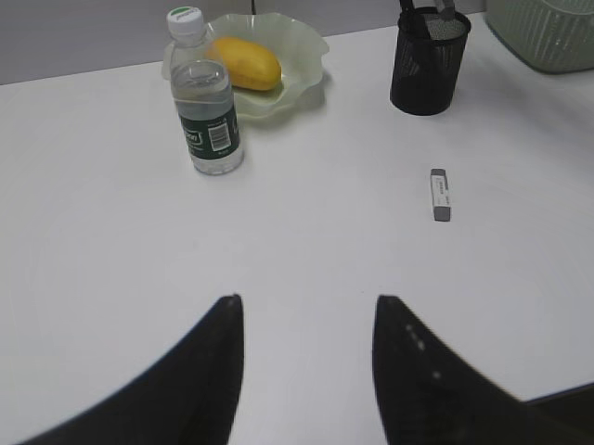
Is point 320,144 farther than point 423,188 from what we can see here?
Yes

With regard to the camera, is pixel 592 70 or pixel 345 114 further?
pixel 592 70

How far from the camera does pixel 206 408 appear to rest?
0.270 feet

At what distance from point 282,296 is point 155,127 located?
0.973 ft

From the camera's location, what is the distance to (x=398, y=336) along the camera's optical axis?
9.5 centimetres

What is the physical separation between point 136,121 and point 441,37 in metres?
0.388

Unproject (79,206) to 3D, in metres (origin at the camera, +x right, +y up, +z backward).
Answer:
(-0.229, 0.001, -0.484)

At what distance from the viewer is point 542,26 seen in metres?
0.578

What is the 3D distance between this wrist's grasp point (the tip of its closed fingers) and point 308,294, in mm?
285

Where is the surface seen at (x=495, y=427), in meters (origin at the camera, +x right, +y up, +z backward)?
(0.028, -0.031, -0.065)

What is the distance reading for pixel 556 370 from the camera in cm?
35.0

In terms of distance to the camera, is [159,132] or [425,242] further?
[159,132]

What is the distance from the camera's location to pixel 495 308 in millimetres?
387

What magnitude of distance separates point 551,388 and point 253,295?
0.792ft

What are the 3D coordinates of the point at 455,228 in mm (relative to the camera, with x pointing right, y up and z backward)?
(154, -21, -447)

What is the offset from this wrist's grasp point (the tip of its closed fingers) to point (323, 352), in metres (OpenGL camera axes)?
(0.018, -0.085, -0.244)

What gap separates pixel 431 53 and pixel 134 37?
0.404 m

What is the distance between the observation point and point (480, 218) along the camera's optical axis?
45.5 cm

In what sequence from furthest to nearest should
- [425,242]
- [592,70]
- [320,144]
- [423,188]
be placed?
[592,70]
[320,144]
[423,188]
[425,242]

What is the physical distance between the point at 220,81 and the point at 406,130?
0.784 feet

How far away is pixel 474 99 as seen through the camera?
0.589m

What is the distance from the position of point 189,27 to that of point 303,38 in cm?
27.7

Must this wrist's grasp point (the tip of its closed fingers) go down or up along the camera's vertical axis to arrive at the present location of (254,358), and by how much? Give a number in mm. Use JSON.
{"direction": "down", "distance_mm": 89}

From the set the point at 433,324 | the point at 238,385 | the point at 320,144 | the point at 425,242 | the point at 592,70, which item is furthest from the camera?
the point at 592,70

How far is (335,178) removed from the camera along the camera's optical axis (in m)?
0.500

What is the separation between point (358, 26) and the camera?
0.709 meters

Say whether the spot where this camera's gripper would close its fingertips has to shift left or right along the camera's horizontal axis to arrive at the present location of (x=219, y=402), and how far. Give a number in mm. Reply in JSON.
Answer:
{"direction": "left", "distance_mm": 18}
